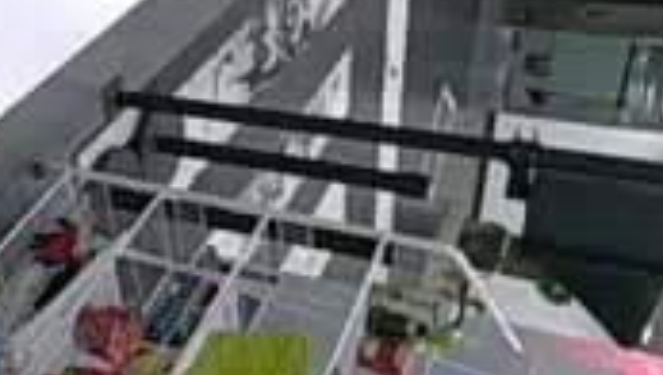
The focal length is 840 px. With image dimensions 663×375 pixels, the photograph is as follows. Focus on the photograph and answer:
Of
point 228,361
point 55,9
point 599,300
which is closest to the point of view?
point 55,9

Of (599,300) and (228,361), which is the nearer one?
(228,361)

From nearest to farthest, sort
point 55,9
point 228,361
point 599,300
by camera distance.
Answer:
point 55,9
point 228,361
point 599,300

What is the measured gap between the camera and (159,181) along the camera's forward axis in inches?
108.69

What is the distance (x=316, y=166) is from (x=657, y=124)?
33.197 feet

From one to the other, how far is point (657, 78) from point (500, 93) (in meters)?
1.859

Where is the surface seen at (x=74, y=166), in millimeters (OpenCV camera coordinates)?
(-720, -62, 2263)

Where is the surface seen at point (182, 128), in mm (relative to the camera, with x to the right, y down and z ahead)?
(-525, -208, 2888)

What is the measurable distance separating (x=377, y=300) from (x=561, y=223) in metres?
0.563

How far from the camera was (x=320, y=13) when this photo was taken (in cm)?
419.2

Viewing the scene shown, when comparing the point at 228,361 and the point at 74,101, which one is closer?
the point at 228,361

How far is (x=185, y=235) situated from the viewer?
9.227 ft

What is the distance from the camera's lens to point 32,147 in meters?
2.053

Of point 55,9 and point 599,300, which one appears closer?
point 55,9

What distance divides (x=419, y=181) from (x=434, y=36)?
4.889 metres

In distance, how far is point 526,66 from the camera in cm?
1205.1

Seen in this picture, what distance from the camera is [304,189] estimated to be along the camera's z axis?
4.679m

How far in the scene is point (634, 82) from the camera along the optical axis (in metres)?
11.741

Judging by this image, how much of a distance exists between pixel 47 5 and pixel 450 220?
31.028 feet

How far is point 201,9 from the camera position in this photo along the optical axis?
290.3 cm

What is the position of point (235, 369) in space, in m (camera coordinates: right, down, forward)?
(-0.186, 0.352, 1.594)

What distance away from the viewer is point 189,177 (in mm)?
3030

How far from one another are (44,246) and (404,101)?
481.1 centimetres
